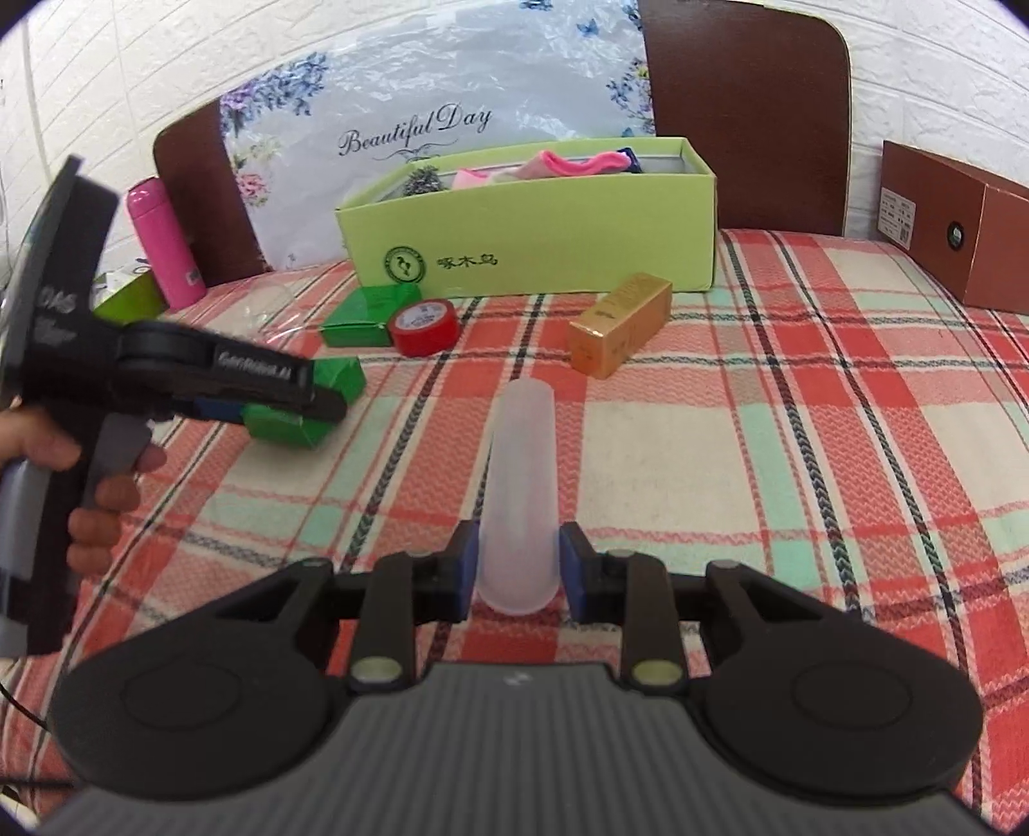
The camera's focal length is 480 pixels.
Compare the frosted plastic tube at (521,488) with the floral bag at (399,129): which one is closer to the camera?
The frosted plastic tube
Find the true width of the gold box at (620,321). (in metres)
0.039 metres
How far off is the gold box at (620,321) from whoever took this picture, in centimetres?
25.6 centimetres
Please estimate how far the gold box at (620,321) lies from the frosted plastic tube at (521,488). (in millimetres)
146 millimetres
